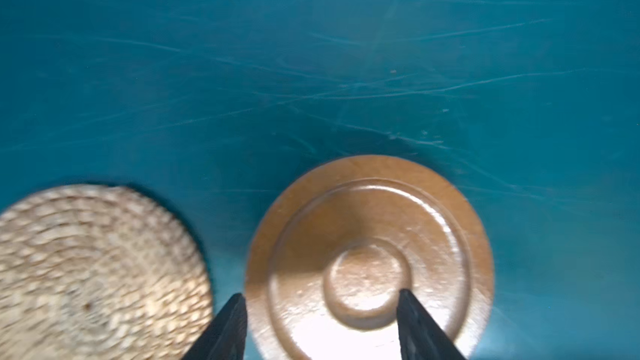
the brown wooden coaster at (x=369, y=221) from fingertips, gripper axes (inches; use signs: + is right and up and forward): [0.9, 0.6, 1.0]
axial distance tip to the rattan coaster at (x=80, y=272) (inches): 0.8
the rattan coaster at (x=80, y=272) left/right of gripper: left
